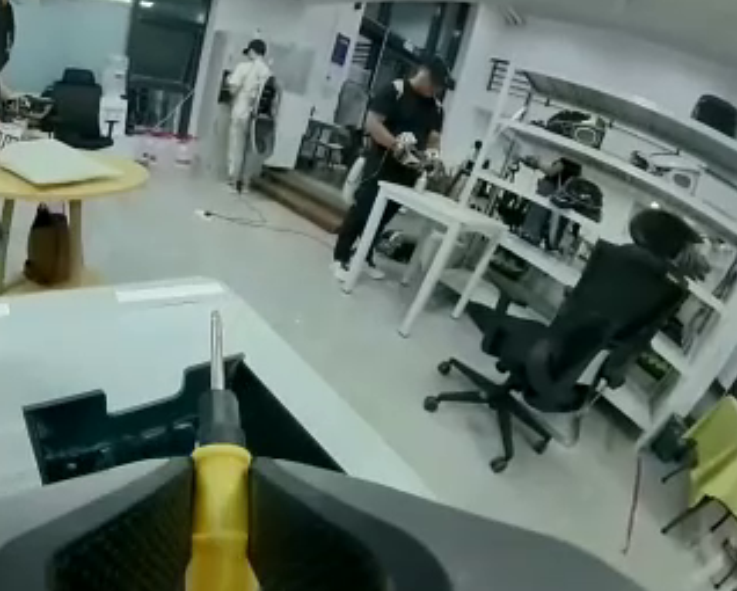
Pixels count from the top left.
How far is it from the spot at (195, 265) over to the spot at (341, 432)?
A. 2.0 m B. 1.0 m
A. 2.0 m
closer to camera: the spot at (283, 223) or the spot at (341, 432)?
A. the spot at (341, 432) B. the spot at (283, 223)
A. the spot at (341, 432)
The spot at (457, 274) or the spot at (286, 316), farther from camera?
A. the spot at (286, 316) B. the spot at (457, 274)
B. the spot at (457, 274)
